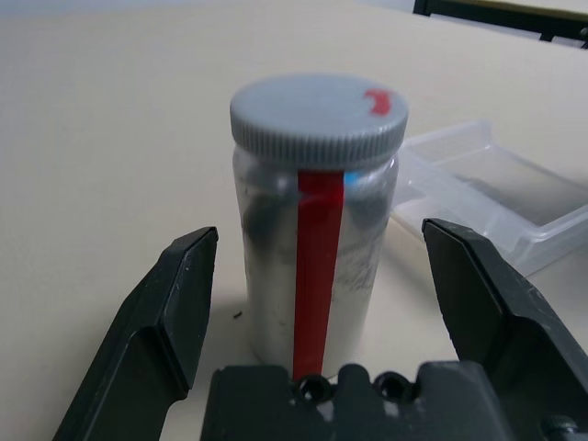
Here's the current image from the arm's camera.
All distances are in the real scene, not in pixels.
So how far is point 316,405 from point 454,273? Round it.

Around 6cm

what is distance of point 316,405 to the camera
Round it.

Around 6cm

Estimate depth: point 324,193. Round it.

Around 10cm

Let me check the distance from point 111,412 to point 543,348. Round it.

Around 9cm

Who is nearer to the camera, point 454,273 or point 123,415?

Point 123,415

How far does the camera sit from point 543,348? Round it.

Around 7cm

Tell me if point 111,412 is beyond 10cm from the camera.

No

